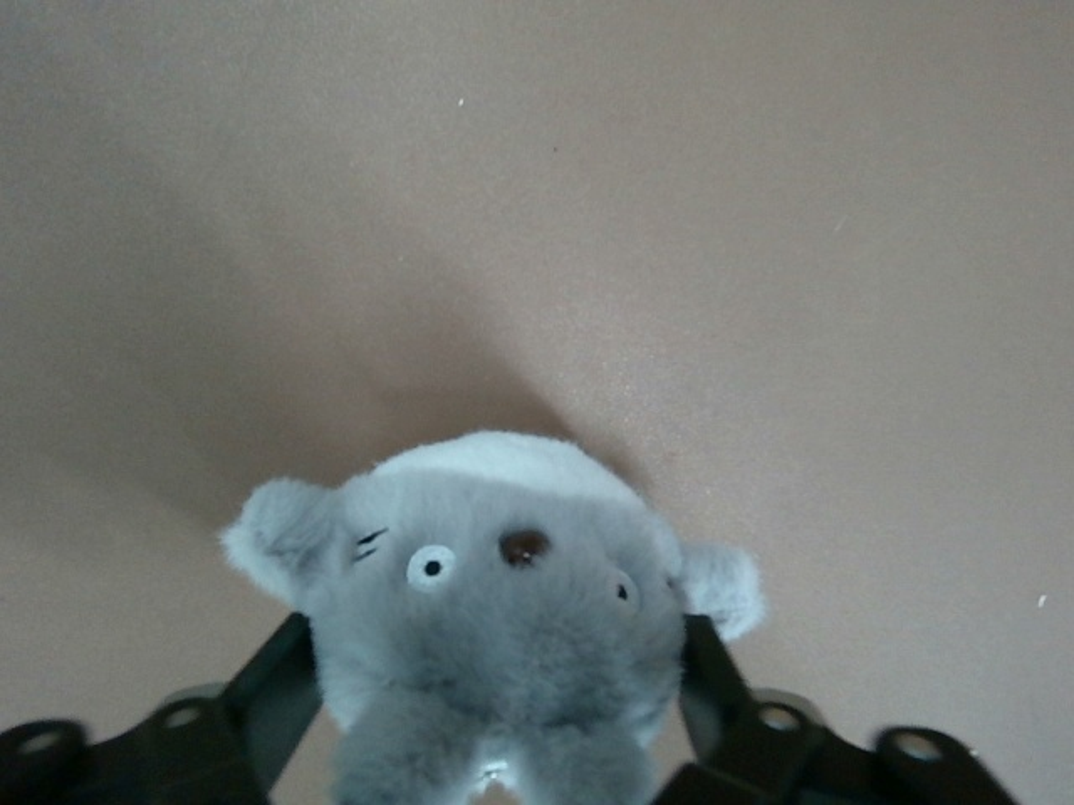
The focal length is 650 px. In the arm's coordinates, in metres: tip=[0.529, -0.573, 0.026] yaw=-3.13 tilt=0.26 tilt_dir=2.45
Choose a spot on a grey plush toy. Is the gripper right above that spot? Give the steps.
Grey plush toy: at (504, 621)
Spot straight below the gripper: (487, 595)
Error right in the picture ~ -0.004 m
Error up in the picture ~ 0.035 m, after correcting for the viewing angle (in raw pixels, the point is below the landing spot)
Picture right, in the arm's axes = (cos(yaw), sin(yaw)) = (cos(-3.13), sin(-3.13)) = (-1.000, -0.012)
Picture up, in the arm's axes = (-sin(yaw), cos(yaw)) = (0.012, -1.000)
Move = error right * picture right + error up * picture up = -0.004 * (-1.000, -0.012) + 0.035 * (0.012, -1.000) = (0.004, -0.035) m
New position = tip + move = (0.529, -0.573) + (0.004, -0.035) = (0.533, -0.608) m
Length of the move = sqrt(0.004**2 + (-0.035)**2) = 0.035 m
Lined up (within 0.02 m)? 0.035 >= 0.02, so no
